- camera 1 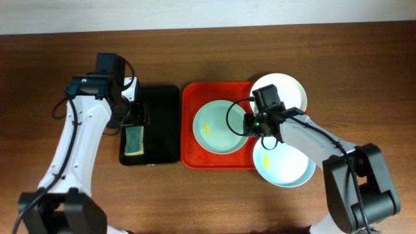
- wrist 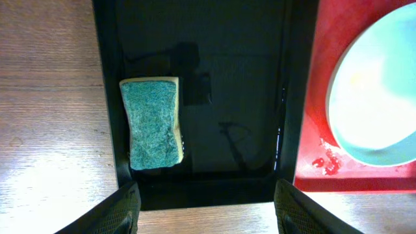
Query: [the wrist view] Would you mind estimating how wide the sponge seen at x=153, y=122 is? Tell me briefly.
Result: The sponge seen at x=153, y=122 is roughly 50 mm across.
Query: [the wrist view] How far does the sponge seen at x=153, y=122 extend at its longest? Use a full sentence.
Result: Based on the photo, the length of the sponge seen at x=153, y=122 is estimated at 94 mm.
